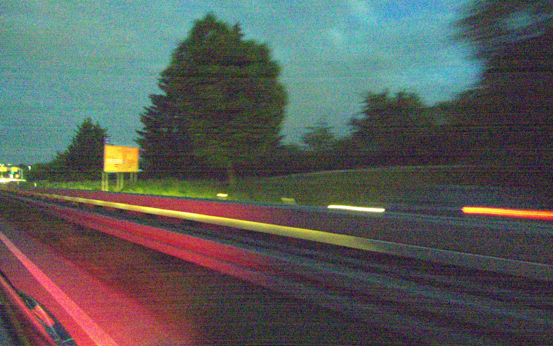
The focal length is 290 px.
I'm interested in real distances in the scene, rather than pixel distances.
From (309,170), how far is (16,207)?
68.7 ft

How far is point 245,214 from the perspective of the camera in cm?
1386

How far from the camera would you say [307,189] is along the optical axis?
785 inches

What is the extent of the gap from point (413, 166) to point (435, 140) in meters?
4.31

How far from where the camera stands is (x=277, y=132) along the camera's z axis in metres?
21.5

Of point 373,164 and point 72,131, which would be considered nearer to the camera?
point 373,164

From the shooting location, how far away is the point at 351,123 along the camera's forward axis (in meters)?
44.9

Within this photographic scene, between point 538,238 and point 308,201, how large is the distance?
43.7 ft

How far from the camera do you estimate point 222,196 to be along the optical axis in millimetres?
19880

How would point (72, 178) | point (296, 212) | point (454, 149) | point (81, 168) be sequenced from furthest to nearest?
point (72, 178)
point (81, 168)
point (454, 149)
point (296, 212)

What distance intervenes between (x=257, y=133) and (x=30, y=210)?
15.6 m

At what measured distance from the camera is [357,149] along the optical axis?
24.9 meters

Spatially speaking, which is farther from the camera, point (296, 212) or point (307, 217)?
point (296, 212)

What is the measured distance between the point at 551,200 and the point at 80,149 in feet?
239

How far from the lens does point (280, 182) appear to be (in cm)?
2233

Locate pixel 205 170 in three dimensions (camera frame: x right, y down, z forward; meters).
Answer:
(-8.77, -0.14, 37.55)

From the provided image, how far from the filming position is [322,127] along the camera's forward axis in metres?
27.6

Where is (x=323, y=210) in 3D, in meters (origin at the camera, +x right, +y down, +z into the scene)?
(2.99, 2.16, 16.60)

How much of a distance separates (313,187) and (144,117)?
3273 cm

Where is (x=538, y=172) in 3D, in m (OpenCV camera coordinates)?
(10.66, 0.02, 11.52)

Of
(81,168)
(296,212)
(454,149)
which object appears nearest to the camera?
(296,212)

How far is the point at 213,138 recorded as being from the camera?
22.8 m

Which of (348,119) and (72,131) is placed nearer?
(348,119)
